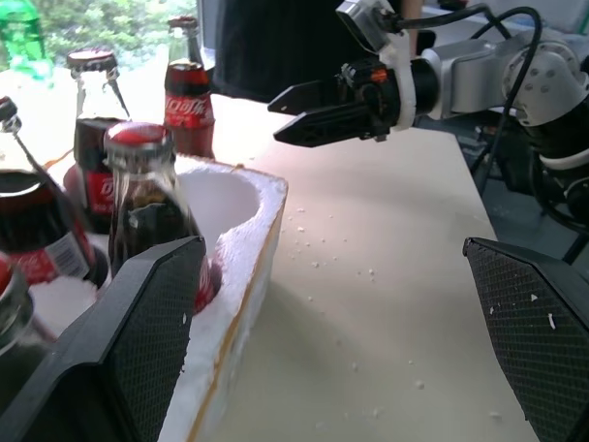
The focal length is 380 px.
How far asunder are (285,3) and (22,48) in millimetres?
503

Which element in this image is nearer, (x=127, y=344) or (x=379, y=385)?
(x=127, y=344)

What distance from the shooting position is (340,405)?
0.253 m

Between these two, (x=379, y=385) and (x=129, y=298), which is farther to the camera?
(x=379, y=385)

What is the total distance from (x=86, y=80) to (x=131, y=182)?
11.0 centimetres

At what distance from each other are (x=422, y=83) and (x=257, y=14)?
0.658 metres

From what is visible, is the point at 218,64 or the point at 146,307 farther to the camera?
the point at 218,64

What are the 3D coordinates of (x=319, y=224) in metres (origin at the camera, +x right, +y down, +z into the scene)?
(0.026, 0.004, 0.411)

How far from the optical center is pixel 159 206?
0.565 ft

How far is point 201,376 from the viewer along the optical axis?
16.1 cm

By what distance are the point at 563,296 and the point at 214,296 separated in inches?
6.55

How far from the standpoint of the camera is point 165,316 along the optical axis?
0.075 metres

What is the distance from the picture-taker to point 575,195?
33.2cm

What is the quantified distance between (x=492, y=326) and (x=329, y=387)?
19.7cm

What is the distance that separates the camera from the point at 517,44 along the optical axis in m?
0.301

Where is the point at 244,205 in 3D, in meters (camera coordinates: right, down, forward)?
(-0.036, -0.011, 0.277)

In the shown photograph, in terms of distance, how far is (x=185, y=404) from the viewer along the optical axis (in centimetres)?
15.1

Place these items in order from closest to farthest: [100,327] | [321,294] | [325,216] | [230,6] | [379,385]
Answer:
1. [100,327]
2. [379,385]
3. [321,294]
4. [325,216]
5. [230,6]

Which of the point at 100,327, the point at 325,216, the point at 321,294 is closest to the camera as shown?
the point at 100,327

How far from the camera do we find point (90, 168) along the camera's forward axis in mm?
248

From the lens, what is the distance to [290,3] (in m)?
0.816

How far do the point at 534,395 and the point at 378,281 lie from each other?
0.282 metres

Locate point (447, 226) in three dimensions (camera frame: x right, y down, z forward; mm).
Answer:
(175, 6, 438)
